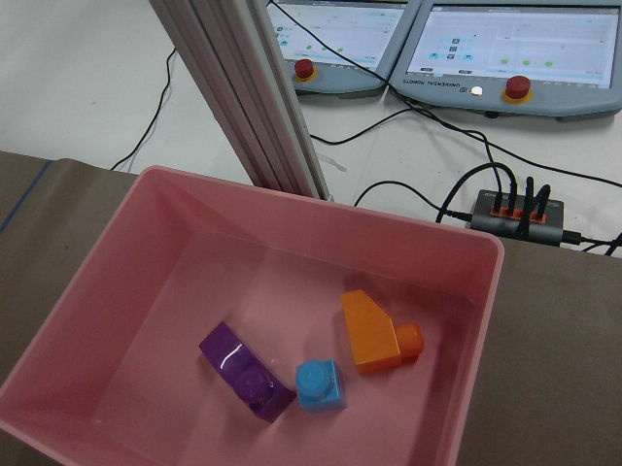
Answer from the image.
depth reading for pixel column 166, row 256:
466 millimeters
pixel column 497, row 441 depth from viewpoint:
336 millimeters
distance camera to pixel column 102, row 320:
409 millimeters
farther target (pixel column 364, row 292, pixel column 543, row 139):
pixel column 543, row 139
depth of pixel column 524, row 98:
578 millimeters
depth to pixel column 591, row 161:
548 millimeters
